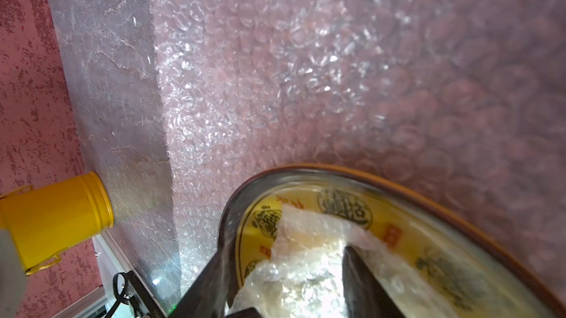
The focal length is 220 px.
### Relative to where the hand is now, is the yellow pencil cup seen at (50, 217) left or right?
left

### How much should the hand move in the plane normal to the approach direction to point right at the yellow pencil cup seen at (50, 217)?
left 309 mm, down 130 mm

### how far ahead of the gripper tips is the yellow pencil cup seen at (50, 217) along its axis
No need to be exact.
153 mm

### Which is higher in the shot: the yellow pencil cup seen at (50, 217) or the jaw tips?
the yellow pencil cup seen at (50, 217)

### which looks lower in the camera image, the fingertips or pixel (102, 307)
pixel (102, 307)

